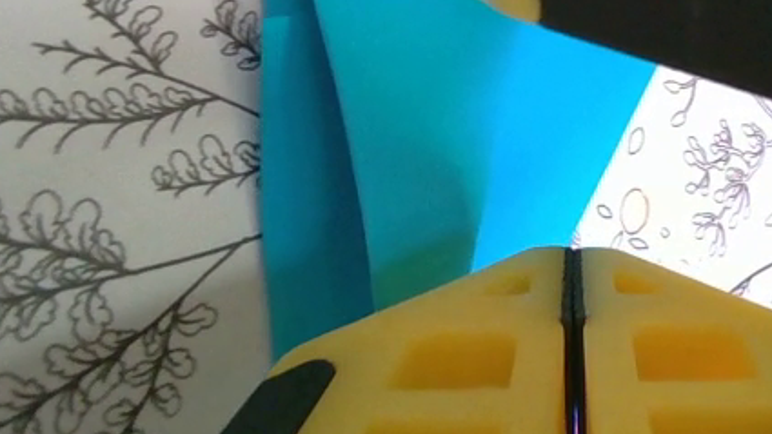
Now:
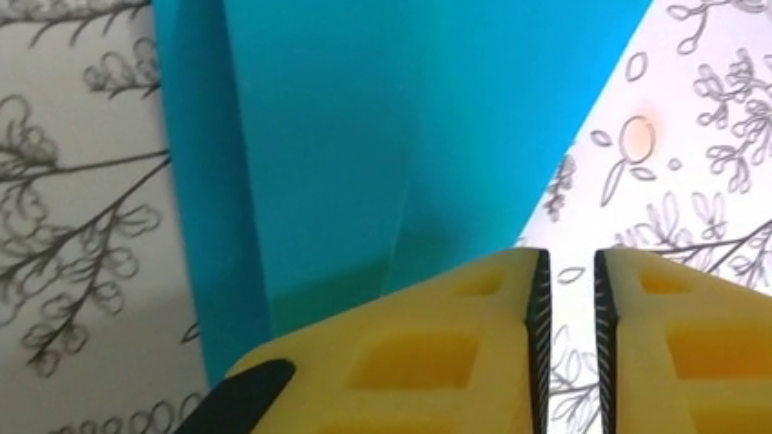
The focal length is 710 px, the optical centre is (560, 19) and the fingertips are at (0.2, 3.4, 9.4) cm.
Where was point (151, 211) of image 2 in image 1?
[208, 309]
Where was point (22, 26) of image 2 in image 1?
[98, 126]
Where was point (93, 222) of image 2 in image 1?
[155, 324]
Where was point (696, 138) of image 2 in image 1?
[683, 207]
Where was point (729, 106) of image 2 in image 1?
[711, 174]
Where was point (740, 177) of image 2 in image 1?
[718, 241]
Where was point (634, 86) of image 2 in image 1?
[634, 159]
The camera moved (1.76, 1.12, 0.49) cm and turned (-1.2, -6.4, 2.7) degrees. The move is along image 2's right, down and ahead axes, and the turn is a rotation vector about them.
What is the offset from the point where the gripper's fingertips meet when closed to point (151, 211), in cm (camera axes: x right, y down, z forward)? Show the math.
Match in image 1: (208, 309)
Lens distortion: small
Corrected for the turn = (208, 309) rotated by (1.2, 6.4, -2.7) degrees = (317, 293)
Parallax in x = 317 − 151 = 166 px
Pixels from centre = 317 − 560 = -243 px
Depth = (focal length × move right − pixels from centre × move ahead) ÷ parallax = (710 × 1.76 − (-243) × 0.49) ÷ 166 = (1249.6 − (-119.07)) ÷ 166 = 1368.67 ÷ 166 = 8.2 cm
Right of the camera = (x − centre x) × depth ÷ focal length = (151 − 560) × 8.2 ÷ 710 = -4.7 cm
Down from the camera = (y − centre y) × depth ÷ focal length = (211 − 19) × 8.2 ÷ 710 = 2.2 cm
From the fingertips = (right, down, depth) − fingertips = (-4.7, 2.2, 8.2) − (0.2, 3.4, 9.4) = (-4.9, -1.2, -1.2) cm
Between the fingers? maybe
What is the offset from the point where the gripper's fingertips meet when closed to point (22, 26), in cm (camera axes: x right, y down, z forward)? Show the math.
Match in image 1: (98, 126)
Lens distortion: small
Corrected for the turn = (98, 126) rotated by (1.2, 6.4, -2.7) degrees = (210, 123)
Parallax in x = 210 − 22 = 188 px
Pixels from centre = 210 − 560 = -350 px
Depth = (focal length × move right − pixels from centre × move ahead) ÷ parallax = (710 × 1.76 − (-350) × 0.49) ÷ 188 = (1249.6 − (-171.5)) ÷ 188 = 1421.1 ÷ 188 = 7.6 cm
Right of the camera = (x − centre x) × depth ÷ focal length = (22 − 560) × 7.6 ÷ 710 = -5.8 cm
Down from the camera = (y − centre y) × depth ÷ focal length = (26 − 19) × 7.6 ÷ 710 = 0.1 cm
From the fingertips = (right, down, depth) − fingertips = (-5.8, 0.1, 7.6) − (0.2, 3.4, 9.4) = (-6.0, -3.3, -1.8) cm
Between the fingers? no
